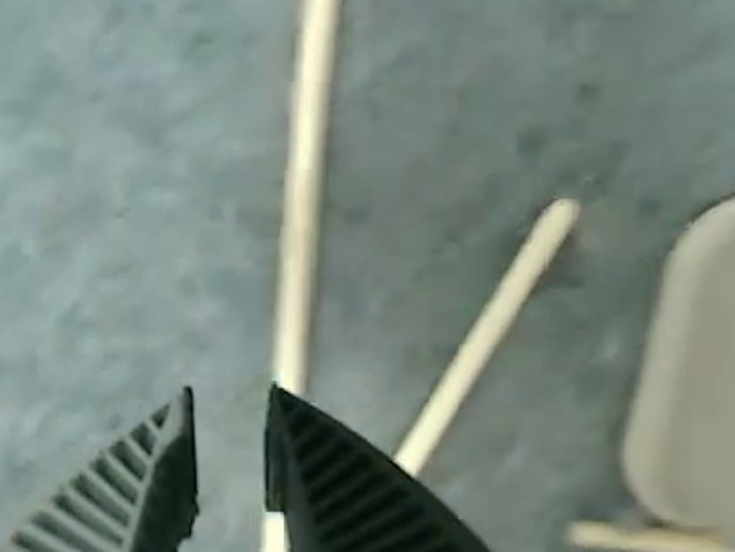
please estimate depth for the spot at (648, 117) Roughly 184 mm.
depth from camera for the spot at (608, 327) Roughly 187 mm.
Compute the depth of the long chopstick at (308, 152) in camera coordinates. Roughly 172 mm.
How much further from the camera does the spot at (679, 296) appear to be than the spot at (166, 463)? Roughly 78 mm.
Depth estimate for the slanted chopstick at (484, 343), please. Roughly 182 mm.
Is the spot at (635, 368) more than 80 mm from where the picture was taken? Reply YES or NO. YES.
